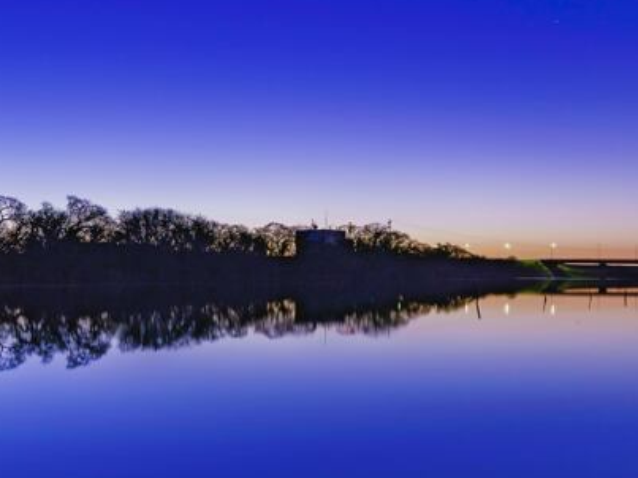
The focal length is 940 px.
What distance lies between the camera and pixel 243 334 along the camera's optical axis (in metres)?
34.1

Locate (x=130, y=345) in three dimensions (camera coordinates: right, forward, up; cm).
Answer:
(-568, 2785, -325)

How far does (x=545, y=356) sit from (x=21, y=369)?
14.5 meters

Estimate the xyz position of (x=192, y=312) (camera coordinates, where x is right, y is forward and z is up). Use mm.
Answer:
(-6964, 51081, -4081)

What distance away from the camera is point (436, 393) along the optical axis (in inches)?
750

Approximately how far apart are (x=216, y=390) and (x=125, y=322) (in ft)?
71.7

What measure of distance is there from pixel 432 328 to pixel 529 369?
49.0 ft

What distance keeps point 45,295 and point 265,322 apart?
38940 millimetres

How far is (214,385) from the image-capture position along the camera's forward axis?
19497 millimetres

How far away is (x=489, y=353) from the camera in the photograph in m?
27.9

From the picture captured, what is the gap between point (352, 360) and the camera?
25183 mm

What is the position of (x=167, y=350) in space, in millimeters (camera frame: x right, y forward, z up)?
(-4374, 26676, -3233)

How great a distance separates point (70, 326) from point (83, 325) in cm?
103

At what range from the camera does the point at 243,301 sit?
71110mm

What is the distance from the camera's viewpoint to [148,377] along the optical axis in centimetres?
2039

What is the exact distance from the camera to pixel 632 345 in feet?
108

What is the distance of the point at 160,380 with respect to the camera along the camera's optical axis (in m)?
19.9
